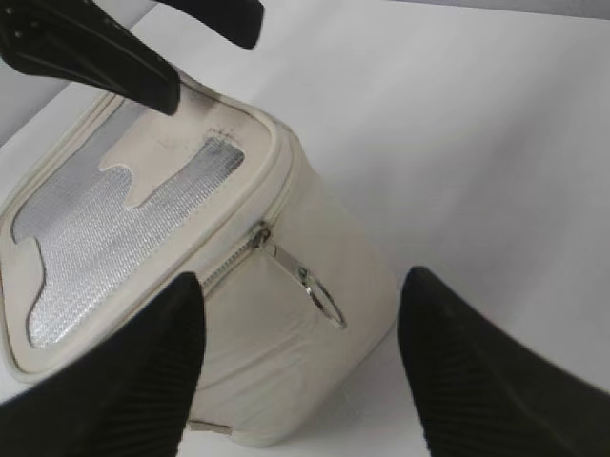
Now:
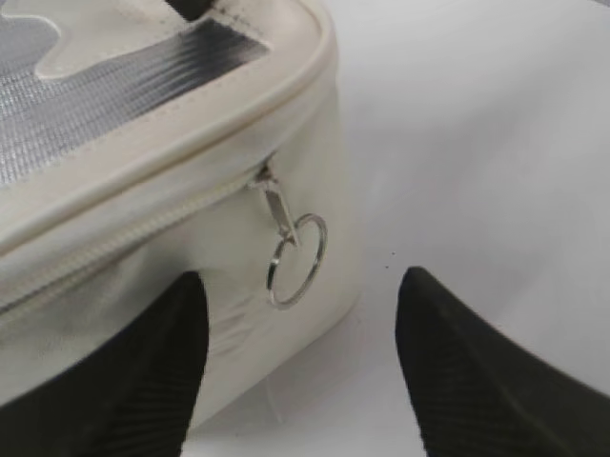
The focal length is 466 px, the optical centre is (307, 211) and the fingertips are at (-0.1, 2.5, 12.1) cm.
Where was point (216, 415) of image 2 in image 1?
[307, 421]
